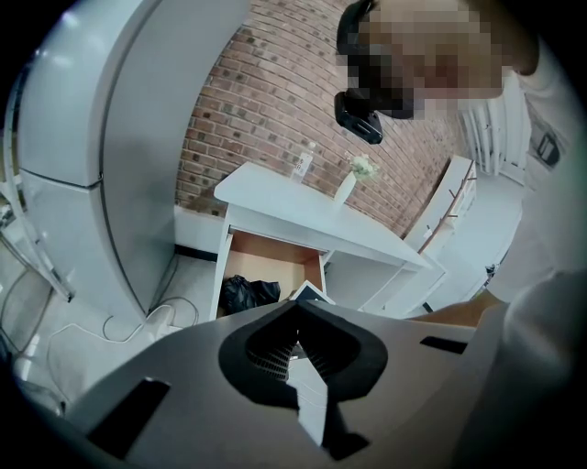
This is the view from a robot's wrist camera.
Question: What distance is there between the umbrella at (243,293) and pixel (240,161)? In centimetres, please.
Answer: Around 66.2 centimetres, point to point.

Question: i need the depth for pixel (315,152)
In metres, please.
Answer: About 0.732 metres from the camera.

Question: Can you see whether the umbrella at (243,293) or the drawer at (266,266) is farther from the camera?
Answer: The drawer is further.

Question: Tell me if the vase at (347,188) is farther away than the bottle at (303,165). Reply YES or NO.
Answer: YES.

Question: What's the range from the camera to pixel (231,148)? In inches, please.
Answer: Roughly 24.3 inches from the viewpoint.

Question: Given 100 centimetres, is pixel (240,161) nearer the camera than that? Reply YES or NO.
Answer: YES.

